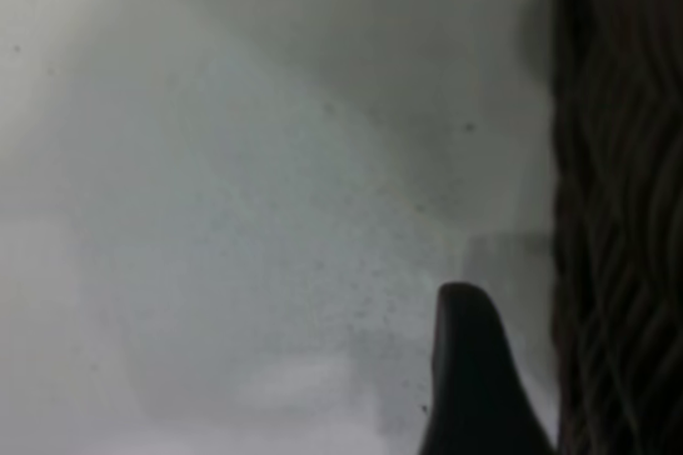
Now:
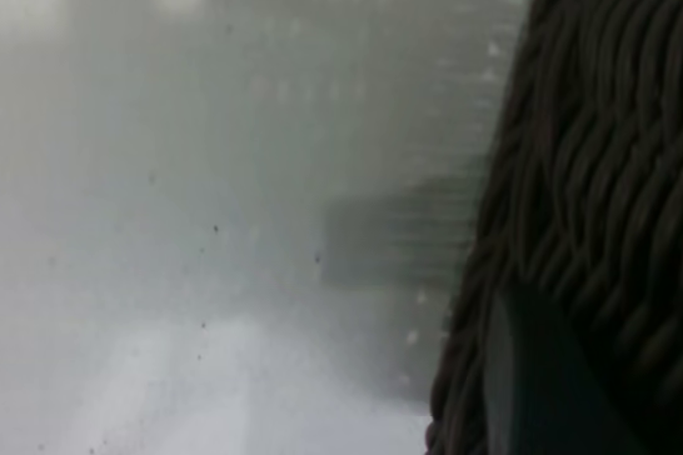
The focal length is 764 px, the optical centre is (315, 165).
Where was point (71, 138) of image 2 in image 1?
out of view
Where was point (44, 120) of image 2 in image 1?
out of view
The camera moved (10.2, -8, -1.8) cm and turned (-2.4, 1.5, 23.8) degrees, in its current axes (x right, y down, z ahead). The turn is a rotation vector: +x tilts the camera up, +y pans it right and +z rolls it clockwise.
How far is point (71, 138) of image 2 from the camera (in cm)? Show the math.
Same point in image 1: out of view, so can't triangulate
Estimated depth: about 15.9 cm
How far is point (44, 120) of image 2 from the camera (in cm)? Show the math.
Same point in image 1: out of view, so can't triangulate
Estimated depth: about 15.6 cm
